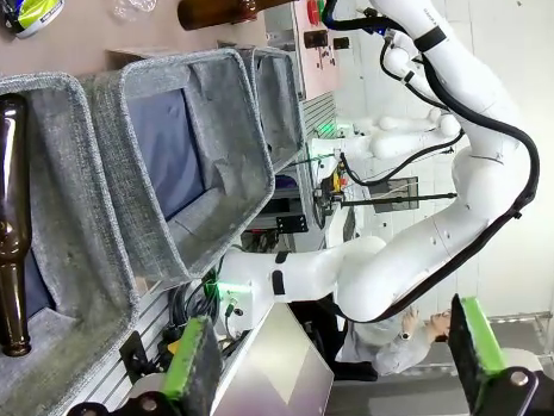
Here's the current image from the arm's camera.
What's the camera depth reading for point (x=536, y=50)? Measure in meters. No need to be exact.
I'd estimate 2.8 meters.
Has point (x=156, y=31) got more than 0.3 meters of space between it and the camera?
yes
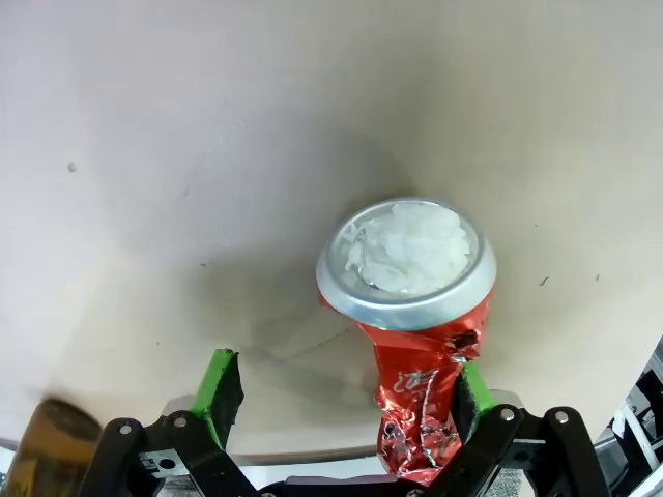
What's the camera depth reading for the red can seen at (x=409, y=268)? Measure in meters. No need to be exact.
I'd estimate 0.1 meters.
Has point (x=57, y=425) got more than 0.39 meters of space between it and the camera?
no
